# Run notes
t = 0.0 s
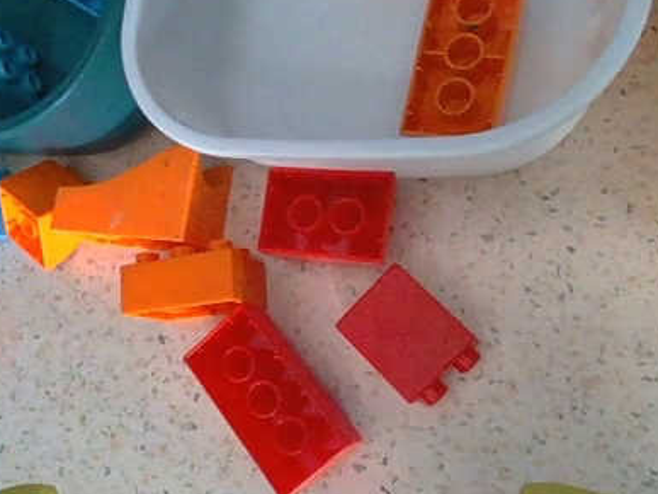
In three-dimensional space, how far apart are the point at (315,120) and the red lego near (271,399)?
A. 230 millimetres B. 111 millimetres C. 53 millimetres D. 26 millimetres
B
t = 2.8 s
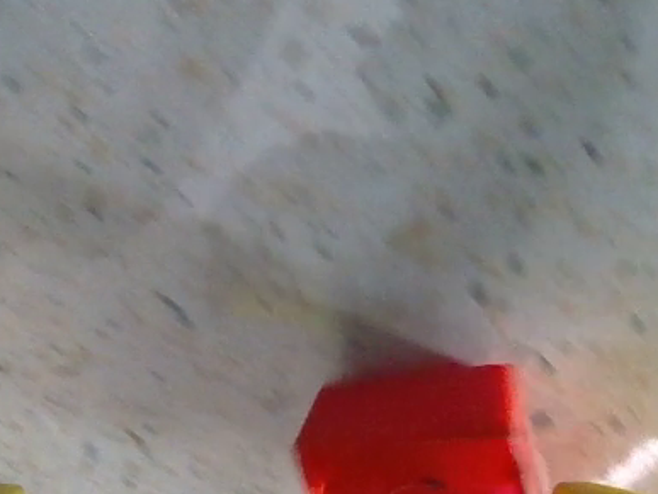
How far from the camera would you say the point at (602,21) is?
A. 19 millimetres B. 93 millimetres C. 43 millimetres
B
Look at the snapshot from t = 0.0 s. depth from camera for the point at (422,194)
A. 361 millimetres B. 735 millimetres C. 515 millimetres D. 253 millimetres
D
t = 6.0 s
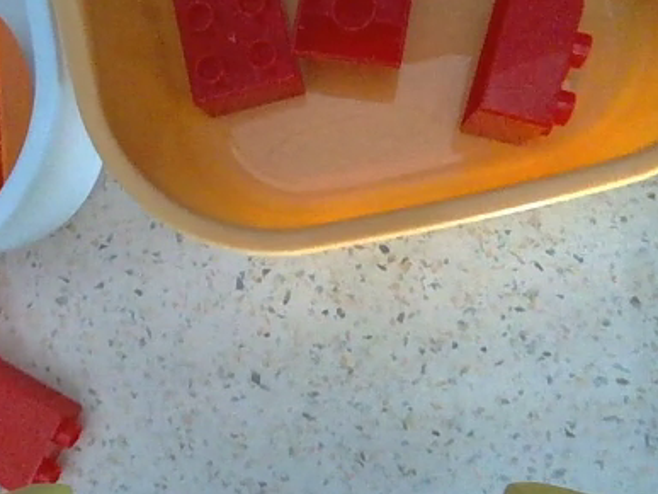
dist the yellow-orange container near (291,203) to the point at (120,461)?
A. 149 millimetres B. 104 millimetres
B
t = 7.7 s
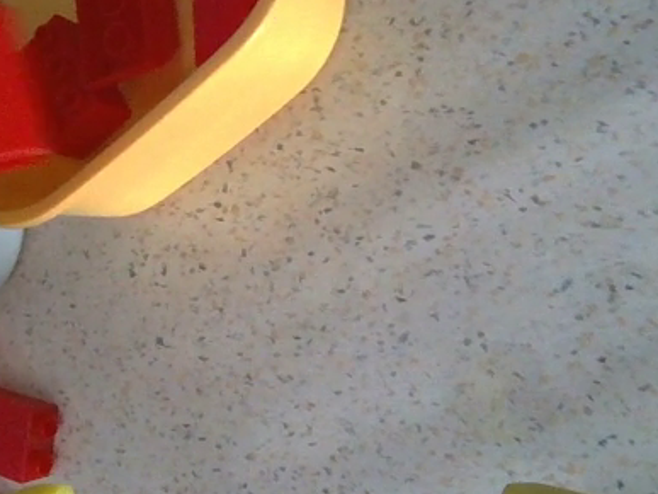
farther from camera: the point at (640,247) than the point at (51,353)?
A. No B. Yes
A
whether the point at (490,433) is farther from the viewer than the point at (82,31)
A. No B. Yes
A
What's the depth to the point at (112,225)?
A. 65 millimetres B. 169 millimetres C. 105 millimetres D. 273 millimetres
D
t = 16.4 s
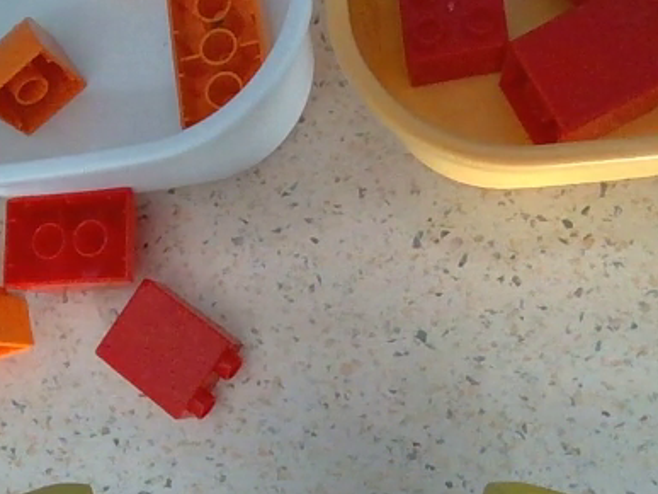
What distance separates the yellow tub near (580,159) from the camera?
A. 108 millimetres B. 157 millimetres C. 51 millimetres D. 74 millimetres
B
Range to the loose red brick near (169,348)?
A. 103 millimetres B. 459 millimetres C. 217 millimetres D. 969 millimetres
C
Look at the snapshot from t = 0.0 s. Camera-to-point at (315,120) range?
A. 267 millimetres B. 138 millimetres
A
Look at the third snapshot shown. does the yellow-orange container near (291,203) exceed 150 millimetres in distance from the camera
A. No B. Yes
B
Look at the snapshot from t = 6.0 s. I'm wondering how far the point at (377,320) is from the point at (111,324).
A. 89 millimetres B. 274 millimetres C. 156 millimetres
A
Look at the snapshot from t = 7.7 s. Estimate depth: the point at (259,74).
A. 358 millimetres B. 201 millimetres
B
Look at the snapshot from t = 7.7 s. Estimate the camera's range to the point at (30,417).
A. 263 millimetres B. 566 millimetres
A
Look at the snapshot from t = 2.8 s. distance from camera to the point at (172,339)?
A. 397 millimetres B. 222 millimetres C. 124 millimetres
C
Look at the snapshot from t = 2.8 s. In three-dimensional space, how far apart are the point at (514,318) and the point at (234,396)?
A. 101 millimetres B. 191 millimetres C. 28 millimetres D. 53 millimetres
D
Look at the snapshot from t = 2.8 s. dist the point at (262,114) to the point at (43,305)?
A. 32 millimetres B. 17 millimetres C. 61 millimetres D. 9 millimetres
C
